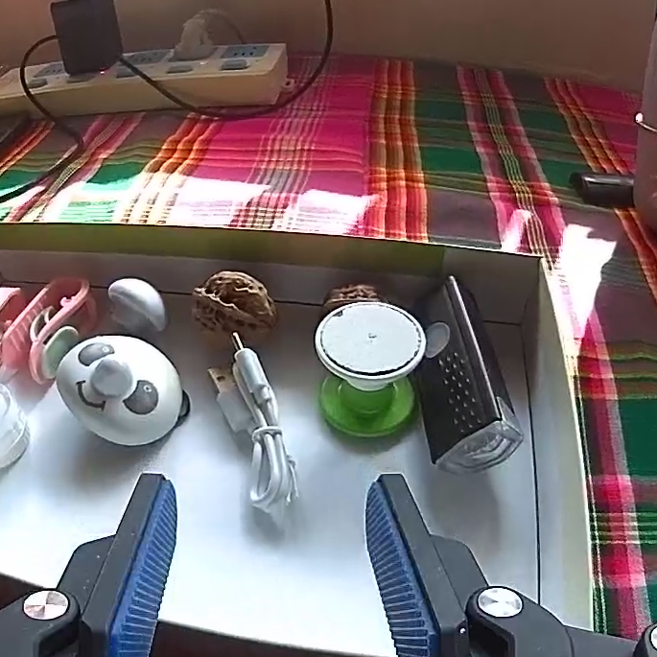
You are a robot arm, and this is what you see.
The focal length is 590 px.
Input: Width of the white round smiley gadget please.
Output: Looks like 0.044 metres.
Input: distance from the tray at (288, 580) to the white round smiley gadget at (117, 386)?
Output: I get 0.082 metres.
